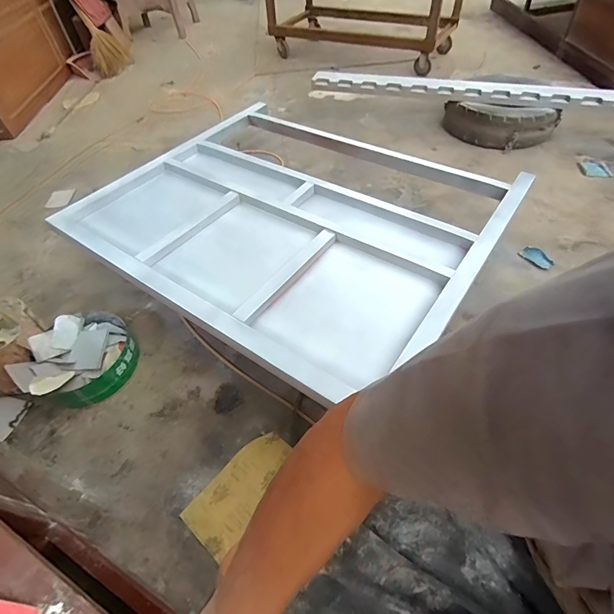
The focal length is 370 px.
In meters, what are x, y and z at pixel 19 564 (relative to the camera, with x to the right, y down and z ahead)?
(-0.337, 0.301, 0.431)

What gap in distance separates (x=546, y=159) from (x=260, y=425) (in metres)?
1.606

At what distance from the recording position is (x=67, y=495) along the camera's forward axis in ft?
2.831

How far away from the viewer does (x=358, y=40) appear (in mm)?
2312

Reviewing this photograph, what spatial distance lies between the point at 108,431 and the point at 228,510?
15.44 inches

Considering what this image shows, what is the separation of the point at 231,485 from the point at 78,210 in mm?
965

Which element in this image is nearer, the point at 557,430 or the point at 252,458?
the point at 557,430

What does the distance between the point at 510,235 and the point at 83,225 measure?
4.647 feet

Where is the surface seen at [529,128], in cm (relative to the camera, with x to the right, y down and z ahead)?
(96.9, -77.7, 160.0)

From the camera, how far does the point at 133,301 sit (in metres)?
1.238

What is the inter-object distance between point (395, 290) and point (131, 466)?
0.781 metres

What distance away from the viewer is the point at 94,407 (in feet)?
3.295

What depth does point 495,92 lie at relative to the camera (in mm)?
1637

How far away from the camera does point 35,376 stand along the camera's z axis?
3.154 feet

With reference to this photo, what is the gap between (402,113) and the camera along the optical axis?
187.8 cm

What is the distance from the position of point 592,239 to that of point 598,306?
56.53 inches

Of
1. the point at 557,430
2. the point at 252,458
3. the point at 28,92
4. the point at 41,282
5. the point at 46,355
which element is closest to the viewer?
the point at 557,430

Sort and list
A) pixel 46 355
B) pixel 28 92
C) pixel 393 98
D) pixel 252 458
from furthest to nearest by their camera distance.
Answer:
1. pixel 28 92
2. pixel 393 98
3. pixel 46 355
4. pixel 252 458

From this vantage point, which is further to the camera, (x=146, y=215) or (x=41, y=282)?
(x=41, y=282)

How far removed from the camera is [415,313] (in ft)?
2.908

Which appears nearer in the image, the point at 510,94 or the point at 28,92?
the point at 510,94

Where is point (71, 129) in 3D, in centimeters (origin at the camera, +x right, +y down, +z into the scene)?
(-134.8, -101.9, 210.6)

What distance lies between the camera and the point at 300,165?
1744 mm
